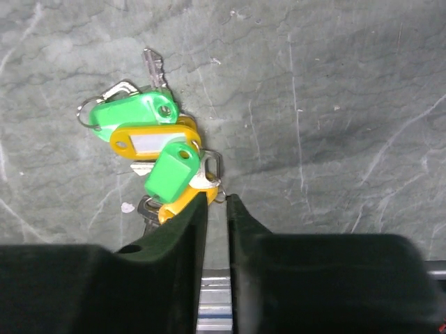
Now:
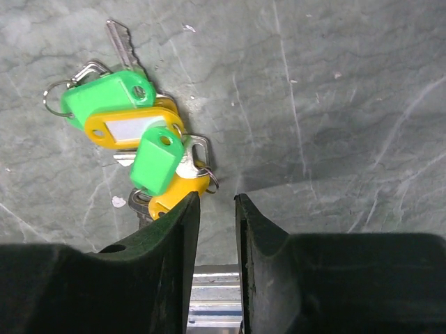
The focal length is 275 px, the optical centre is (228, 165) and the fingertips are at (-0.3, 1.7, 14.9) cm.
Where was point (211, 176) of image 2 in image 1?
[220, 188]
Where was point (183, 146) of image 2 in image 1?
[200, 160]
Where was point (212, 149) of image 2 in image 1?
[223, 163]
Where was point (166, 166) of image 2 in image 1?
[182, 177]
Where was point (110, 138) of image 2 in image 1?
[132, 149]
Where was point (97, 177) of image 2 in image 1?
[110, 183]
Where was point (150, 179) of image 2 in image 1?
[164, 188]
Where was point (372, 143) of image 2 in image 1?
[360, 165]
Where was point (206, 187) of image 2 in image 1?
[214, 197]
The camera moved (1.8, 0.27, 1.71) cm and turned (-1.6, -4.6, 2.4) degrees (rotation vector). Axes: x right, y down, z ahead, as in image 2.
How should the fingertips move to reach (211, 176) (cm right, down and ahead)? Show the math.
In image 1: (220, 188)
Lens distortion: small
With the camera's turn undone = (220, 188) rotated by (1.6, 4.6, -2.4) degrees = (243, 180)
Disparity in x = 243 − 211 = 32 px
Pixels from centre = 243 − 228 = 15 px
Depth = (focal length × move right − pixels from centre × move ahead) ÷ disparity = (275 × 1.8 − 15 × 1.71) ÷ 32 = (495 − 25.65) ÷ 32 = 469.35 ÷ 32 = 14.7 cm
Right of the camera = (x − centre x) × depth ÷ focal length = (211 − 228) × 14.7 ÷ 275 = -0.9 cm
Down from the camera = (y − centre y) × depth ÷ focal length = (176 − 165) × 14.7 ÷ 275 = 0.6 cm
From the fingertips = (right, down, depth) − fingertips = (-0.9, 0.6, 14.7) − (-0.3, 1.7, 14.9) = (-0.6, -1.1, -0.2) cm
Would the fingertips close on that exact spot? maybe
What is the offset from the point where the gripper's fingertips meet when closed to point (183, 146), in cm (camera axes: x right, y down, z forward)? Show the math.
In image 1: (200, 160)
Lens distortion: small
With the camera's turn undone = (200, 160) rotated by (1.6, 4.6, -2.4) degrees = (222, 153)
Disparity in x = 222 − 183 = 39 px
Pixels from centre = 222 − 228 = -6 px
Depth = (focal length × move right − pixels from centre × move ahead) ÷ disparity = (275 × 1.8 − (-6) × 1.71) ÷ 39 = (495 − (-10.26)) ÷ 39 = 505.26 ÷ 39 = 13.0 cm
Right of the camera = (x − centre x) × depth ÷ focal length = (183 − 228) × 13.0 ÷ 275 = -2.1 cm
Down from the camera = (y − centre y) × depth ÷ focal length = (146 − 165) × 13.0 ÷ 275 = -0.9 cm
From the fingertips = (right, down, depth) − fingertips = (-2.1, -0.9, 13.0) − (-0.3, 1.7, 14.9) = (-1.8, -2.6, -1.9) cm
Would the fingertips close on that exact spot? no
